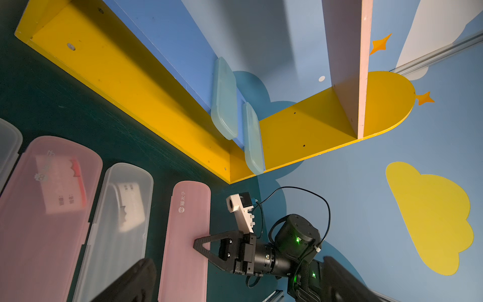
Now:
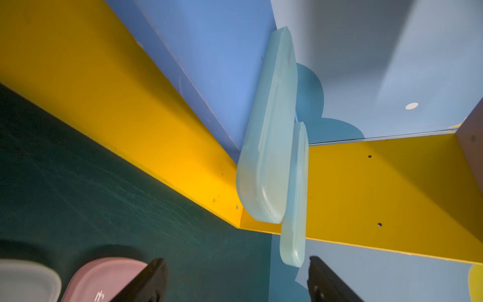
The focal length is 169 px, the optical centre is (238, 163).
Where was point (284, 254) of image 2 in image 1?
[247, 162]
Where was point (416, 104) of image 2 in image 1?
[324, 77]
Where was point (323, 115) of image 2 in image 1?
[271, 101]
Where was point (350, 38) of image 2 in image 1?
[264, 49]
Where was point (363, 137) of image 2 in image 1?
hidden
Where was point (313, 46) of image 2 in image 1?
[246, 59]
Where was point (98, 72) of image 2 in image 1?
[142, 96]
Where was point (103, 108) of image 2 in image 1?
[146, 111]
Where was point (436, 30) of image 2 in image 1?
[305, 36]
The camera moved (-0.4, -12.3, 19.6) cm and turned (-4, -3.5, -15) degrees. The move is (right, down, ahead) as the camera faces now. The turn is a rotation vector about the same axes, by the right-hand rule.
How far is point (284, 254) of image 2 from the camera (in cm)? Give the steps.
Same point in image 1: (247, 162)
Lens distortion: small, but non-square pixels can throw off triangulation
Depth ≈ 20.7 cm
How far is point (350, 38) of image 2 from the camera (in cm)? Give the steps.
Same point in image 1: (264, 49)
Lens distortion: small, but non-square pixels can throw off triangulation
Depth ≈ 32.7 cm
